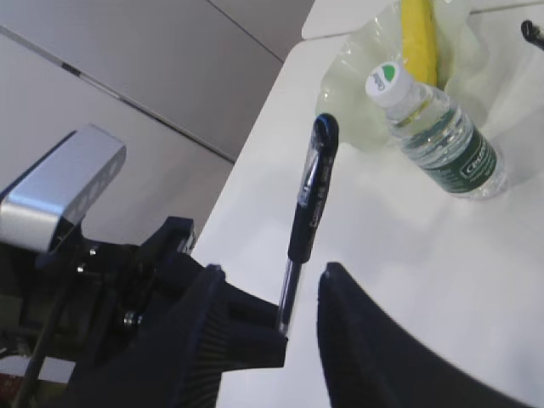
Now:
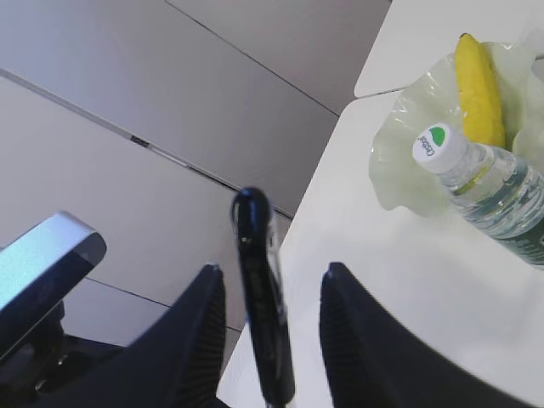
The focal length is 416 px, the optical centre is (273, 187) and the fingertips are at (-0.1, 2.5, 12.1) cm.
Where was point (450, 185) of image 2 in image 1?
[394, 119]
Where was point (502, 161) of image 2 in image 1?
[438, 99]
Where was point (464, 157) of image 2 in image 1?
[408, 94]
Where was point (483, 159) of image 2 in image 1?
[423, 97]
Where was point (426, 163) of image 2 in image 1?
[376, 97]
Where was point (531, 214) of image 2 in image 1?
[456, 147]
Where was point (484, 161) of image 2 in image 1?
[424, 98]
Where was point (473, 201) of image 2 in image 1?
[411, 133]
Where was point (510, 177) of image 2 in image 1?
[443, 114]
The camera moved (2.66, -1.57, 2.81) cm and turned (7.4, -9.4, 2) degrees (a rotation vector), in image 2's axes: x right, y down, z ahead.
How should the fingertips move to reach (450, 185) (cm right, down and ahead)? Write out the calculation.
In image 1: (394, 119)
Lens distortion: small
Without the rotation = (394, 119) rotated by (-7.4, 9.4, -2) degrees = (469, 165)
Disparity in y = 165 - 185 = -20 px
Pixels from centre = 165 - 187 = -22 px
Depth = (focal length · move down - pixels from centre · move ahead) / disparity = (416 · (-1.57) - (-22) · 2.81) / (-20) = (-653.12 - (-61.82)) / (-20) = -591.3 / (-20) = 29.6 cm
Right of the camera = (x - centre x) · depth / focal length = (450 - 273) · 29.6 / 416 = 12.6 cm
Down from the camera = (y - centre y) · depth / focal length = (185 - 187) · 29.6 / 416 = -0.1 cm
From the fingertips = (right, down, depth) - fingertips = (12.6, -0.1, 29.6) - (-0.1, 2.5, 12.1) = (12.7, -2.6, 17.5) cm
Between the fingers? no
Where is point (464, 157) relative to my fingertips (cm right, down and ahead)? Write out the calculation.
In image 1: (408, 94)
Lens distortion: small
Without the rotation = (408, 94) rotated by (-7.4, 9.4, -2) degrees = (482, 139)
Disparity in x = 482 - 464 = 18 px
Pixels from centre = 482 - 273 = 209 px
Depth = (focal length · move right - pixels from centre · move ahead) / disparity = (416 · 2.66 - 209 · 2.81) / 18 = (1106.56 - 587.29) / 18 = 519.27 / 18 = 28.8 cm
Right of the camera ≈ 13.1 cm
Down from the camera ≈ -2.1 cm
From the fingertips = (right, down, depth) - fingertips = (13.1, -2.1, 28.8) - (-0.1, 2.5, 12.1) = (13.2, -4.6, 16.7) cm
Between the fingers? no
